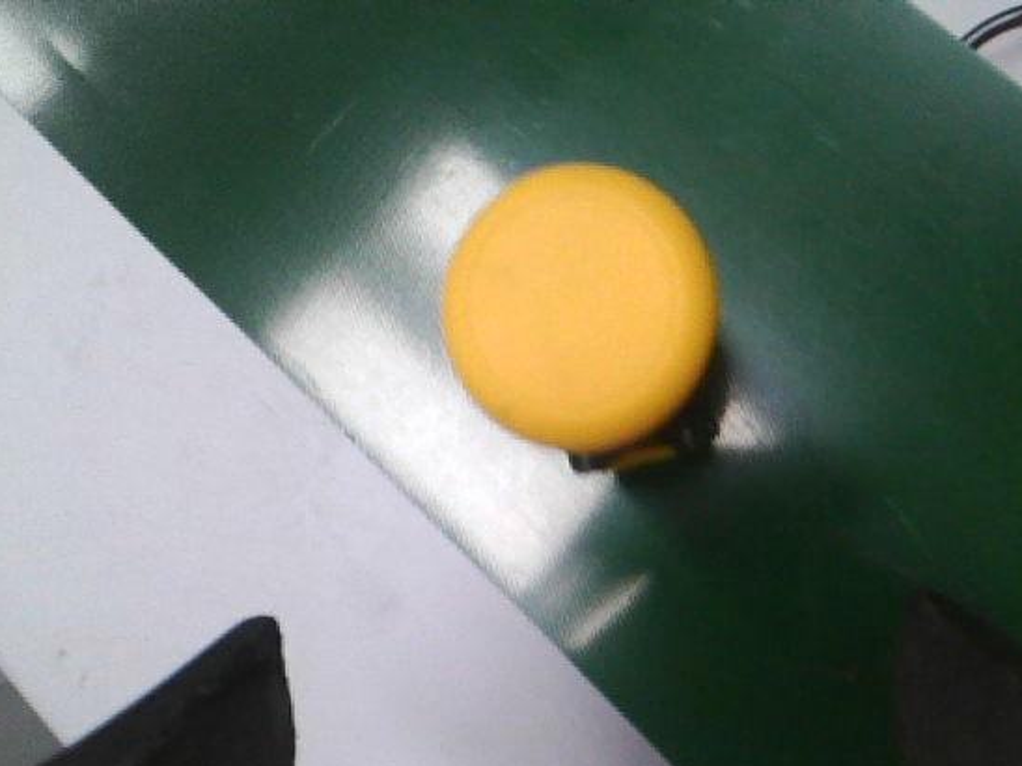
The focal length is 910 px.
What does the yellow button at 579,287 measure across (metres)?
about 0.028 m
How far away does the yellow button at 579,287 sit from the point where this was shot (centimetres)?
about 9.0 cm
